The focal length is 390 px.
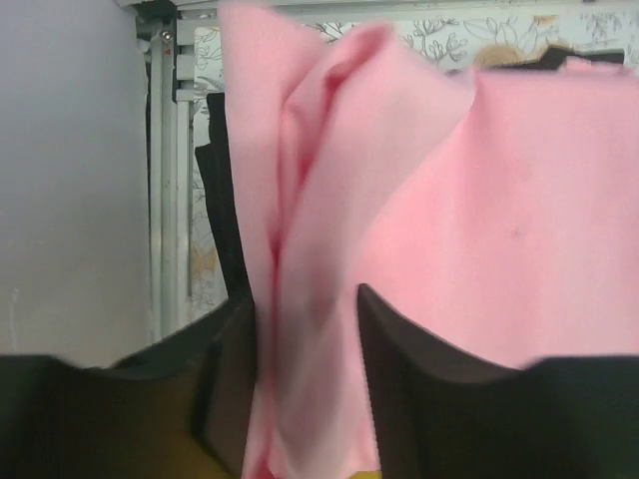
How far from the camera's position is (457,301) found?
7.49 inches

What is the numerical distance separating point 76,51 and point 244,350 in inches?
10.39

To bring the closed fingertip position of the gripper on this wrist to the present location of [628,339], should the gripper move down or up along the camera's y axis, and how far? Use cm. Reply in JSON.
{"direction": "down", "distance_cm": 3.2}

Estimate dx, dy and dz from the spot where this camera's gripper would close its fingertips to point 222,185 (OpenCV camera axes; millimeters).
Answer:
(-48, -50, 65)

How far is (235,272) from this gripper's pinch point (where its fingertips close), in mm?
80

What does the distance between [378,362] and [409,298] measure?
0.280 ft

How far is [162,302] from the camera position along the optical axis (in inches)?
13.61

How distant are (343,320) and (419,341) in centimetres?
5.8

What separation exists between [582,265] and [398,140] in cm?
12.5

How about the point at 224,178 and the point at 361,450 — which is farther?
the point at 224,178

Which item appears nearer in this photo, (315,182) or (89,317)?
(315,182)

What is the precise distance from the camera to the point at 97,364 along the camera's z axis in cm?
27.8

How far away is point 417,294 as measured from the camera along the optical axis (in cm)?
18.0

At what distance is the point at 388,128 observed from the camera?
6.02 inches

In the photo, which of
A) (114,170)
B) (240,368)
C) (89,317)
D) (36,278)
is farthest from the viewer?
(114,170)

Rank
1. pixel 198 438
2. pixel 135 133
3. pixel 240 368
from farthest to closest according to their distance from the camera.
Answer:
pixel 135 133 → pixel 240 368 → pixel 198 438

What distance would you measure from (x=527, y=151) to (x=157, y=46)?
310 mm

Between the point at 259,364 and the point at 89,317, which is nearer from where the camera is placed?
the point at 259,364

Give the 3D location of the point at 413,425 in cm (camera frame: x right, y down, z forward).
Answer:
(1.7, 3.0, 6.5)

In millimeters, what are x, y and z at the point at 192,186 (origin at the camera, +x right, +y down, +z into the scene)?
(-103, -49, 336)

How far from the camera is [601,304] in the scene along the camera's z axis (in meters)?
0.20

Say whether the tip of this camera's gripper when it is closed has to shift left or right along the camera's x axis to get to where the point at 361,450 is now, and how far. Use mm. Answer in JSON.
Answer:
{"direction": "right", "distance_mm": 22}

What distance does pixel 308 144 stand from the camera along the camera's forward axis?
148 millimetres

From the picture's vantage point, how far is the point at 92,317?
0.903 feet

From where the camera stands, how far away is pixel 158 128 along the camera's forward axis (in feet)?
1.13

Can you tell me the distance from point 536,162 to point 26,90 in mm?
282

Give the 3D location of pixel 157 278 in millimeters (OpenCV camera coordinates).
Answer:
(-137, 32, 346)
